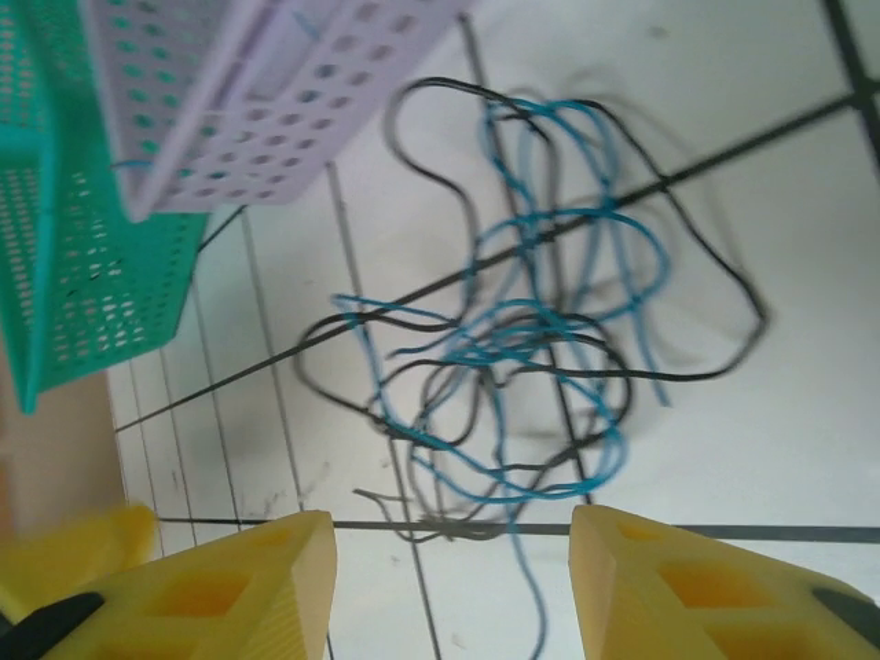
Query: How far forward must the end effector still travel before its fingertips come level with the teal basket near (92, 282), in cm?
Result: The teal basket near (92, 282) is 24.9 centimeters ahead.
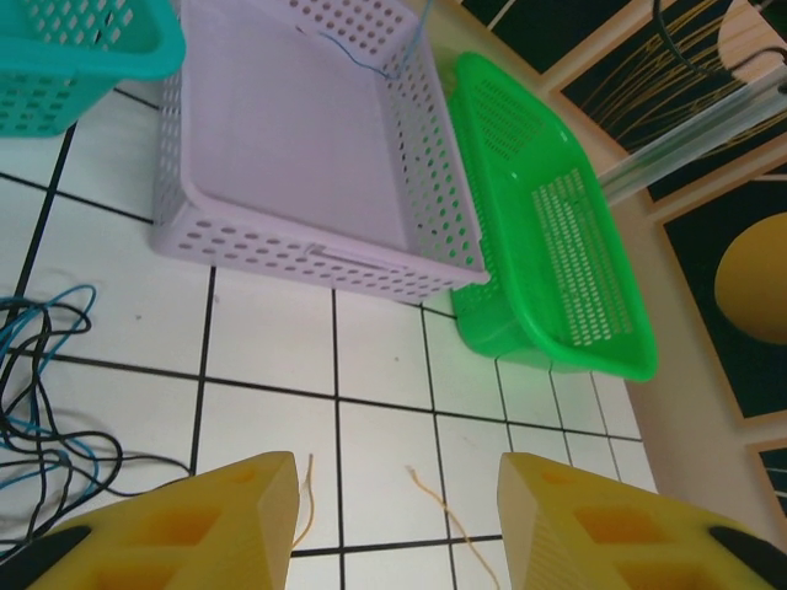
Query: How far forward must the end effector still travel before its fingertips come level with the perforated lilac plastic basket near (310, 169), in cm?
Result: The perforated lilac plastic basket near (310, 169) is 37.1 centimeters ahead.
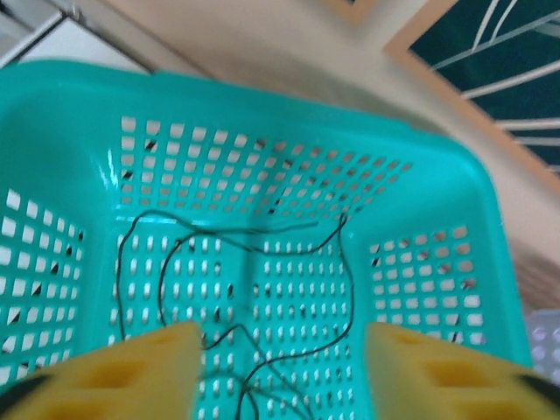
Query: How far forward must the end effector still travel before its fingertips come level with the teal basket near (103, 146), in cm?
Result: The teal basket near (103, 146) is 8.7 centimeters ahead.
